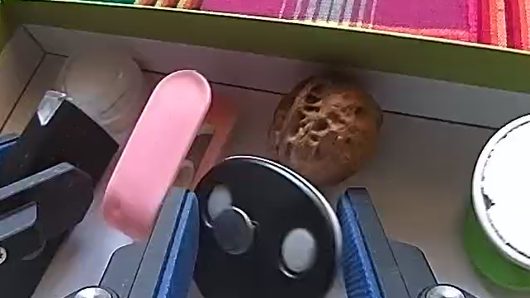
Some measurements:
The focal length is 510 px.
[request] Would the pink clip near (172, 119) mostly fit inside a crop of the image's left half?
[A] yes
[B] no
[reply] [A] yes
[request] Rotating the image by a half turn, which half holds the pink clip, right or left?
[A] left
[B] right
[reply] [B] right
